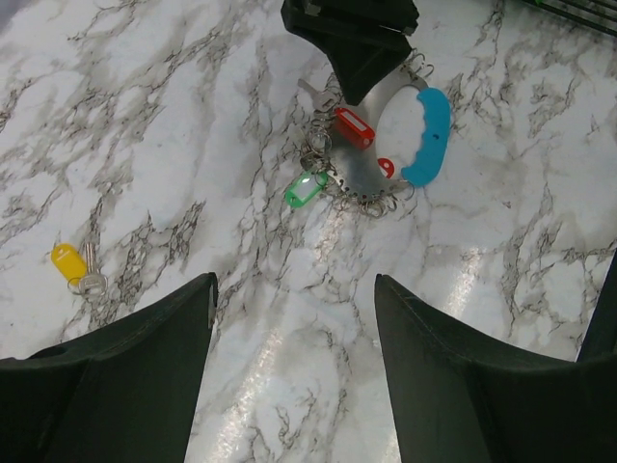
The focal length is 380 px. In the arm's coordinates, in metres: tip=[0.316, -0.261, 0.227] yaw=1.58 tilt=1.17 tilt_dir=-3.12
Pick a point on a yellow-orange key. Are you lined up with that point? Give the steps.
Yellow-orange key: pixel (67, 259)
Where the gripper would land if lowered vertically: (312, 323)
Error right in the image: about -0.239 m
Error up in the image: about 0.060 m
Image right, in the arm's axes = (cos(yaw), sin(yaw)) = (cos(1.58), sin(1.58)) = (-0.009, 1.000)
Image up, in the arm's axes = (-sin(yaw), cos(yaw)) = (-1.000, -0.009)
Move = error right * image right + error up * image up = -0.239 * (-0.009, 1.000) + 0.060 * (-1.000, -0.009) = (-0.058, -0.240) m
Goal = tip + move = (0.316, -0.261) + (-0.058, -0.240) = (0.258, -0.501) m
Distance to move = sqrt((-0.058)^2 + (-0.240)^2) = 0.247 m
Lined up (within 0.02 m)? 0.247 >= 0.02, so no
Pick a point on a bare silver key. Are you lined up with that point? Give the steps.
Bare silver key: pixel (93, 285)
Where the gripper would land if lowered vertically: (312, 323)
Error right in the image: about -0.211 m
Error up in the image: about 0.036 m
Image right, in the arm's axes = (cos(yaw), sin(yaw)) = (cos(1.58), sin(1.58)) = (-0.009, 1.000)
Image up, in the arm's axes = (-sin(yaw), cos(yaw)) = (-1.000, -0.009)
Move = error right * image right + error up * image up = -0.211 * (-0.009, 1.000) + 0.036 * (-1.000, -0.009) = (-0.034, -0.211) m
Goal = tip + move = (0.316, -0.261) + (-0.034, -0.211) = (0.282, -0.472) m
Distance to move = sqrt((-0.034)^2 + (-0.211)^2) = 0.214 m
Lined up (within 0.02 m)? 0.214 >= 0.02, so no
